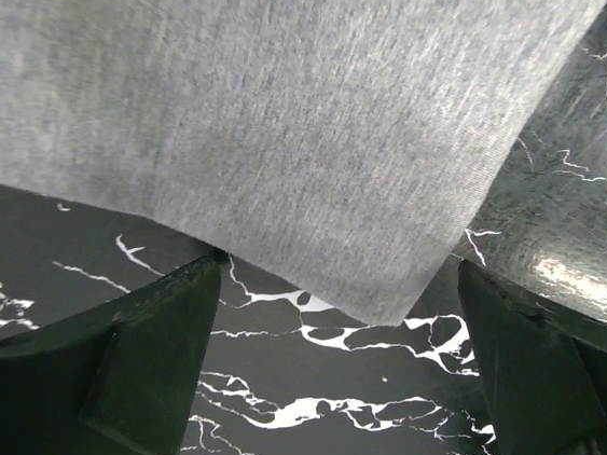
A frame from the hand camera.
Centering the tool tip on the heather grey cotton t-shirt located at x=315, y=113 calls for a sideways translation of 0.3in left.
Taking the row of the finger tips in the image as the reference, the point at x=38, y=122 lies above it.
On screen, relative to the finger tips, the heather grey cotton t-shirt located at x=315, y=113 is higher.
